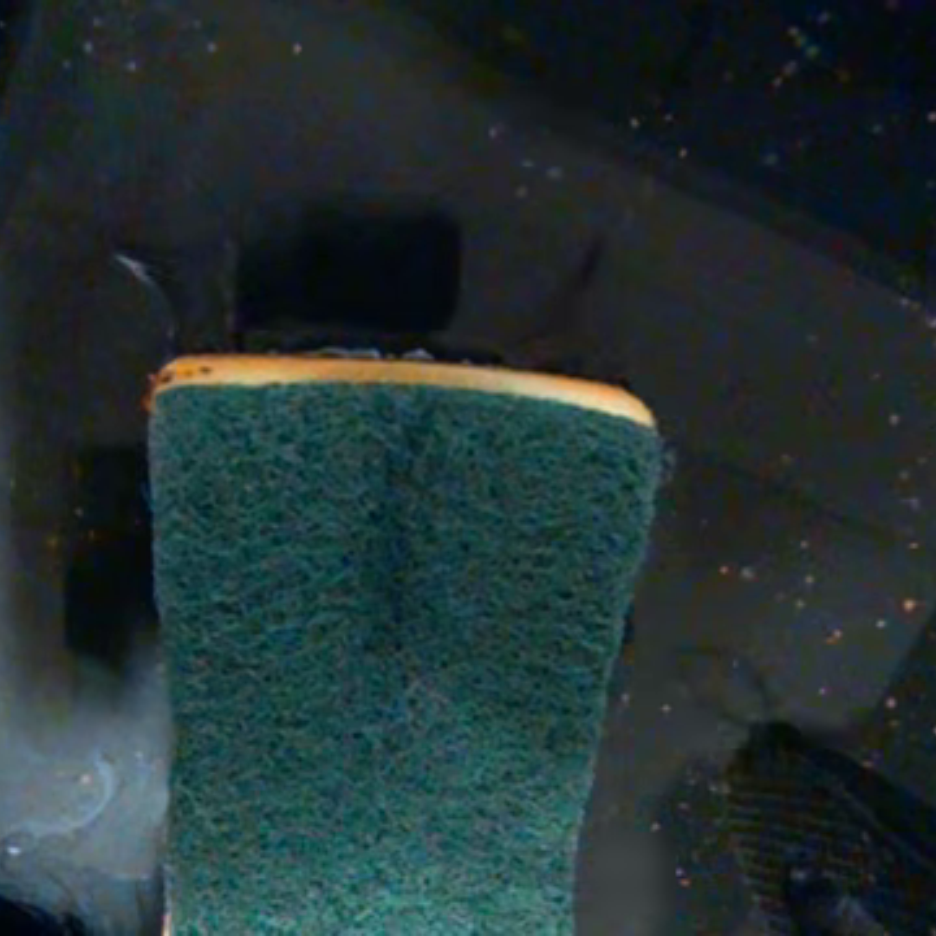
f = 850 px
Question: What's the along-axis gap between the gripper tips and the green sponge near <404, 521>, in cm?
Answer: 0.8 centimeters.

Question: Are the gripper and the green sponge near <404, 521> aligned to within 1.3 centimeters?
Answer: No.

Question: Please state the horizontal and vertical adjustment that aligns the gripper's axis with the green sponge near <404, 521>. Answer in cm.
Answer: 0.7 centimeters to the right; 2.7 centimeters up.

